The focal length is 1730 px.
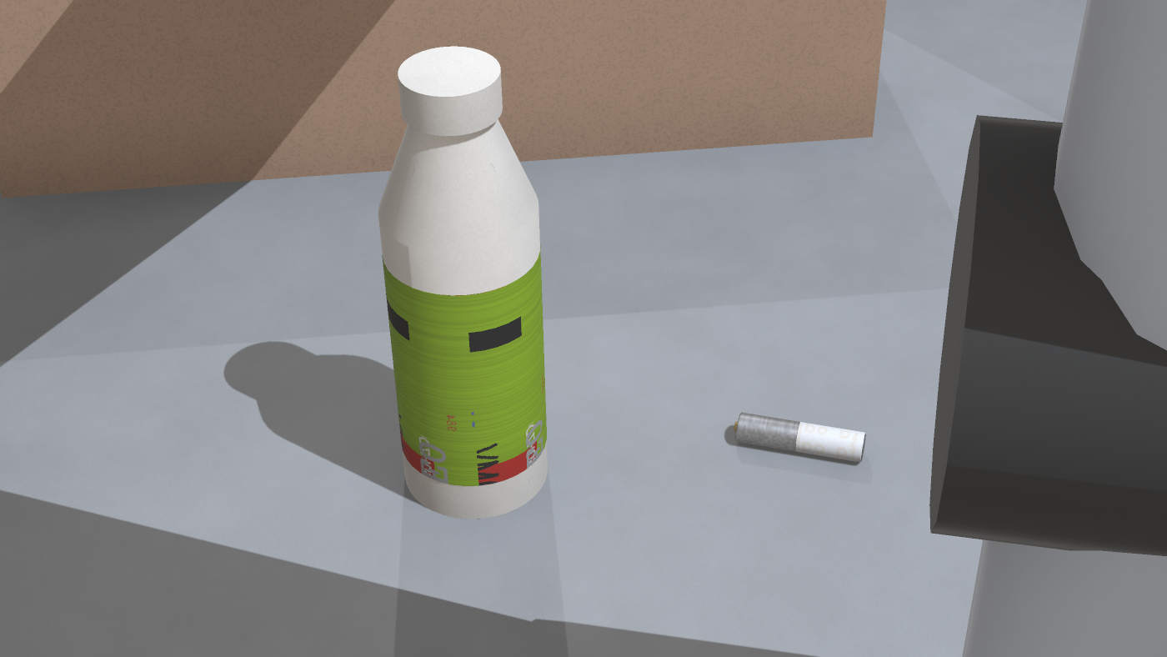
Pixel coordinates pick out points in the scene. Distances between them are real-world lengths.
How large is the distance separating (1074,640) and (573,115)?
0.438 m

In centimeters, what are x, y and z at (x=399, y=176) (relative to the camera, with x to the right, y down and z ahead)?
(-5.5, -4.5, 51.6)

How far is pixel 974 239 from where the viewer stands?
1.007ft

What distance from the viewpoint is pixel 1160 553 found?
326mm

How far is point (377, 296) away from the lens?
68.0cm

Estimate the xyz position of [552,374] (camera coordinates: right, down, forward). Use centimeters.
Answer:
(-1.2, 1.7, 64.0)

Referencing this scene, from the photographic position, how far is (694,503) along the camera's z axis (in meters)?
0.584

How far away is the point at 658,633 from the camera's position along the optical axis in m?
0.538

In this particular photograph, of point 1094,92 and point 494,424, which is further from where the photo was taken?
point 494,424

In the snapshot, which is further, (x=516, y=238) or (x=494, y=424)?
(x=494, y=424)

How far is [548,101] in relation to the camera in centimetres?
74.1

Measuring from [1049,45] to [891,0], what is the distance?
8.5 centimetres

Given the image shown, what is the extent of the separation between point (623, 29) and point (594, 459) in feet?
0.690

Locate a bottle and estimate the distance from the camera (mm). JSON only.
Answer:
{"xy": [463, 293], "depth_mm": 522}

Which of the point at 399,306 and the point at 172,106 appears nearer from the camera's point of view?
the point at 399,306

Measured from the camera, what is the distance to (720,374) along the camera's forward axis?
2.095 ft

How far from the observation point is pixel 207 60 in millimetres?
712

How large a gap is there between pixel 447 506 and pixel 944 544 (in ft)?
0.541
